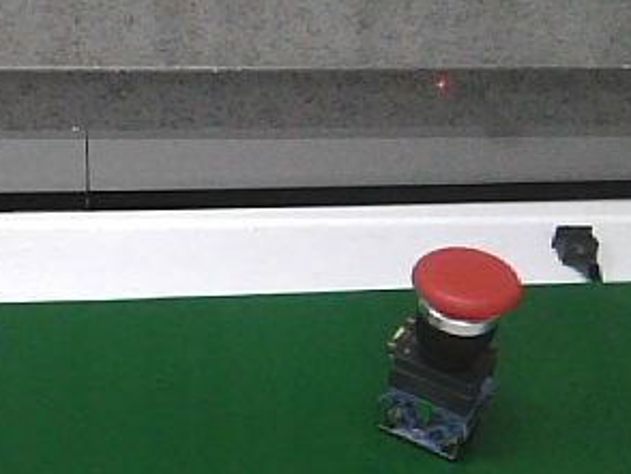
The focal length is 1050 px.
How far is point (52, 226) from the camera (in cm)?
64.3
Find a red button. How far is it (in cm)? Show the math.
Position in the image: (462, 282)
Endpoints: (413, 284), (520, 284)
Apparent size = 520 - 413 = 107 px
Actual size ≈ 3.8 cm
Distance from the camera = focal length × actual size / apparent size = 1050 × 3.8 / 107 = 37.3 cm
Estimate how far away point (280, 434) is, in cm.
41.9
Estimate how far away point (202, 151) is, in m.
0.641
